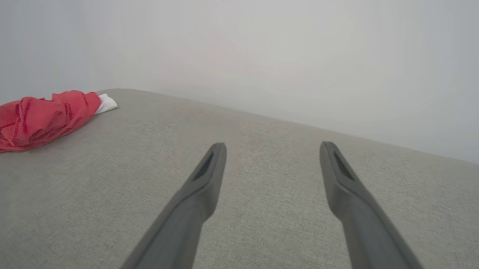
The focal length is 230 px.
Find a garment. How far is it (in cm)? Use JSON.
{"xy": [31, 121], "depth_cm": 35.1}
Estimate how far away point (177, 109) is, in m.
0.507
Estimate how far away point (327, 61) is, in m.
0.539
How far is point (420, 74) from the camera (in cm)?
48.5
